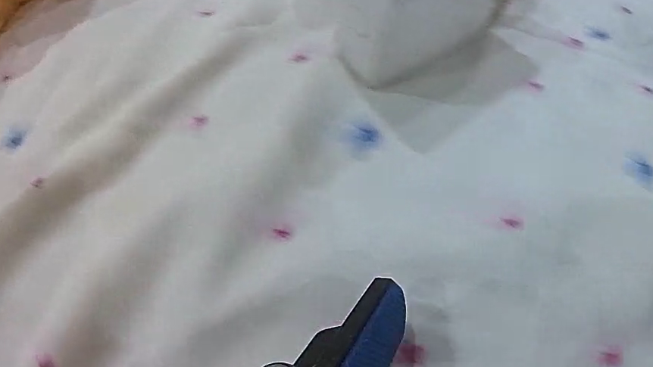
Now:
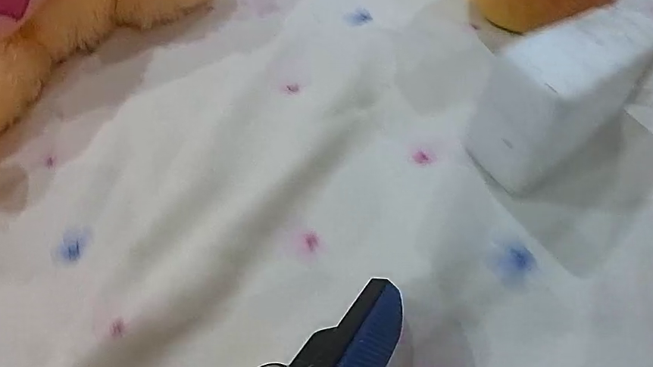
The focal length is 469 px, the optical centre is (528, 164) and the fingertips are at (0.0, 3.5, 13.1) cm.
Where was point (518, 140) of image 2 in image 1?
[370, 33]
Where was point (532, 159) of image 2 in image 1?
[381, 48]
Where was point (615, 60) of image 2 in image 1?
out of view
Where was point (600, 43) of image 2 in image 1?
out of view
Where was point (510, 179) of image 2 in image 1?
[365, 69]
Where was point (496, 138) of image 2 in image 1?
[353, 33]
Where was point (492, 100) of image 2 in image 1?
[349, 0]
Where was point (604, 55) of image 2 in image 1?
out of view
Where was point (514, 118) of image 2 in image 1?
[365, 12]
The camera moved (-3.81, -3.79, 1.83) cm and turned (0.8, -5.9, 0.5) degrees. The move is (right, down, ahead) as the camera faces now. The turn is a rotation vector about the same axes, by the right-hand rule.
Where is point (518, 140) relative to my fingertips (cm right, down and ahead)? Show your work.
Match in image 1: (370, 33)
Lens distortion: too large to triangulate
Depth by eye ≈ 14.5 cm
Right of the camera = (x − centre x) × depth ÷ focal length = (518 − 528) × 14.5 ÷ 469 = -0.3 cm
Down from the camera = (y − centre y) × depth ÷ focal length = (140 − 164) × 14.5 ÷ 469 = -0.7 cm
From the fingertips = (right, down, depth) − fingertips = (-0.3, -0.7, 14.5) − (0.0, 3.5, 13.1) = (-0.3, -4.2, 1.4) cm
Between the fingers? no
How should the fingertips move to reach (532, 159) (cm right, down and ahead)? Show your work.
Match in image 1: (381, 48)
Lens distortion: too large to triangulate
Depth by eye ≈ 14.6 cm
Right of the camera = (x − centre x) × depth ÷ focal length = (532 − 528) × 14.6 ÷ 469 = 0.1 cm
Down from the camera = (y − centre y) × depth ÷ focal length = (159 − 164) × 14.6 ÷ 469 = -0.2 cm
From the fingertips = (right, down, depth) − fingertips = (0.1, -0.2, 14.6) − (0.0, 3.5, 13.1) = (0.1, -3.7, 1.5) cm
Between the fingers? no
